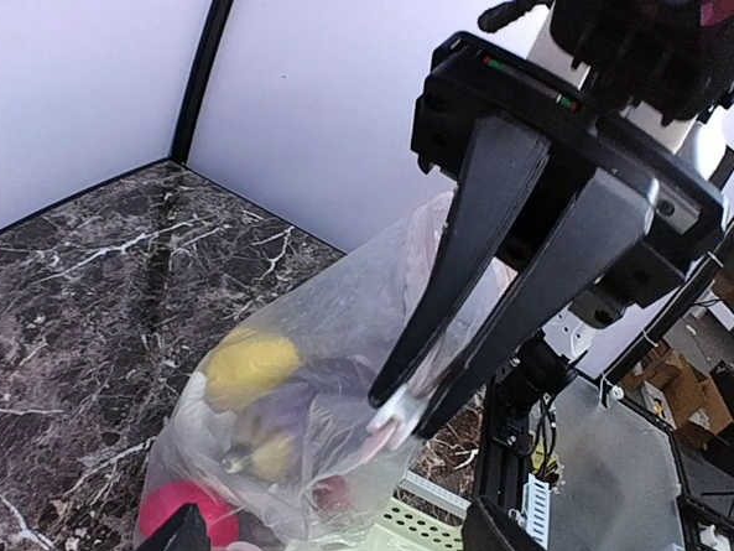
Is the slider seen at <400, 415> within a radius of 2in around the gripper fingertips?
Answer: yes
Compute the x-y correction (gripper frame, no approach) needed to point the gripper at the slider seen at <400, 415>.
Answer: right: 0.6in / up: 0.9in
